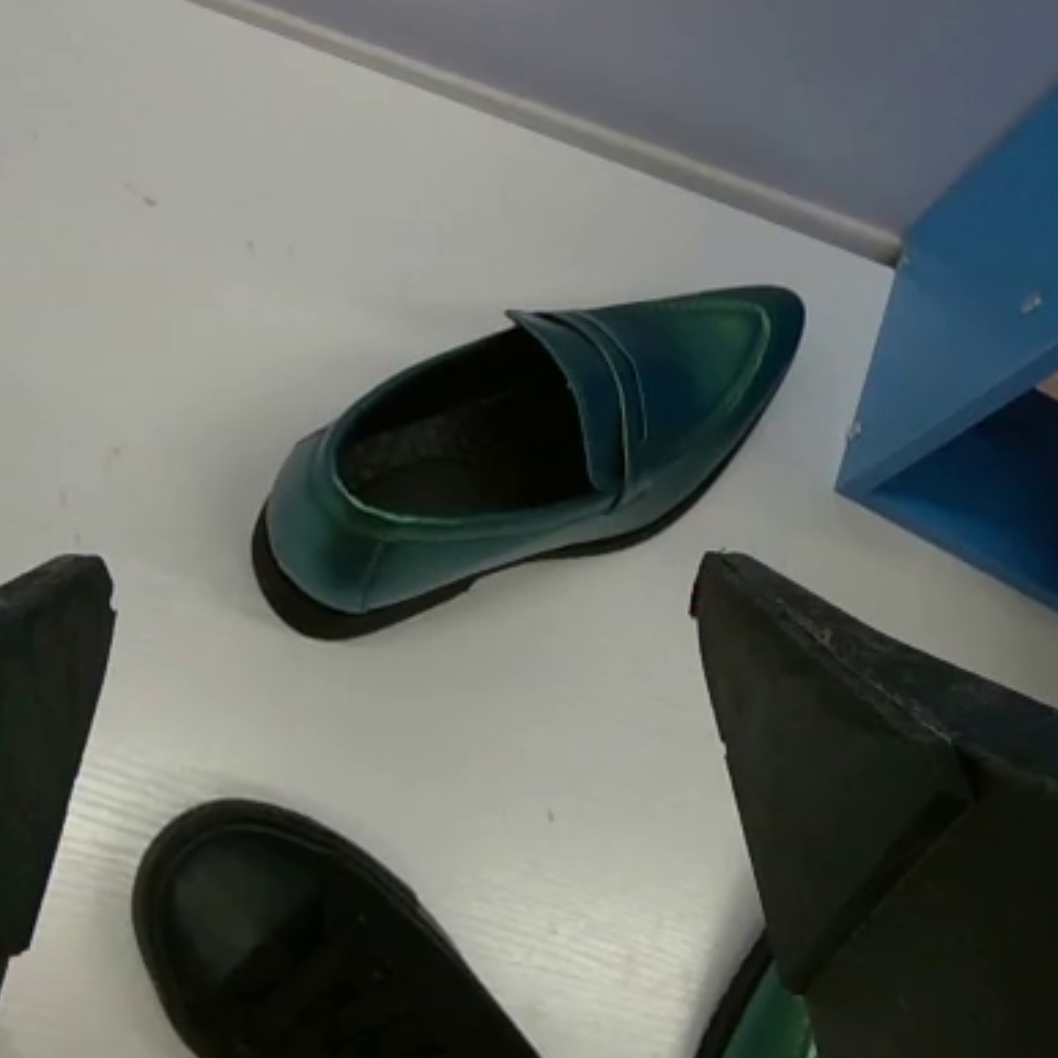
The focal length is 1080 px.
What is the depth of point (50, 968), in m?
0.381
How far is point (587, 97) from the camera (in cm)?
58.9
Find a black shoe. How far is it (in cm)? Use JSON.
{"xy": [300, 963], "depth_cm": 35.7}
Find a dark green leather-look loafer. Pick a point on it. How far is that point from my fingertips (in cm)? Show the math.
Where the fingertips would meet: at (401, 573), depth ≈ 14.9 cm
Dark green leather-look loafer: at (566, 434), depth ≈ 45.8 cm
Ahead = object depth - fingertip depth = 45.8 - 14.9 = 30.9 cm
Right of the fingertips ≈ 5.8 cm
Down from the fingertips ≈ -2.6 cm
Total distance = √(ahead² + right² + down²) = √(30.9² + 5.8² + (-2.6)²) = 31.5 cm
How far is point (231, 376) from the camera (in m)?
0.492
